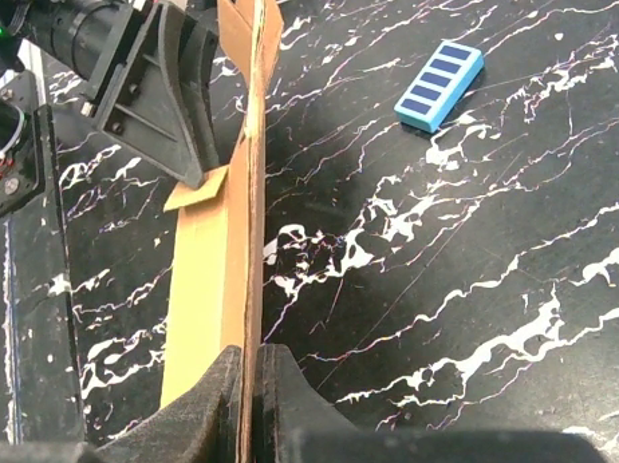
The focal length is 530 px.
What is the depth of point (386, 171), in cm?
35.1
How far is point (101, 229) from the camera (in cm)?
46.9
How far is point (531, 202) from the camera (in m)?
0.30
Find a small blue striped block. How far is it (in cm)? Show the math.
Position in the image: (432, 97)
Endpoints: (410, 124), (468, 47)
Size in the image = √((468 - 410)² + (124 - 47)²) = 96 px
Real size ≈ 6.1 cm
Distance from the camera = focal length × real size / size in the image = 530 × 6.1 / 96 = 33.7 cm
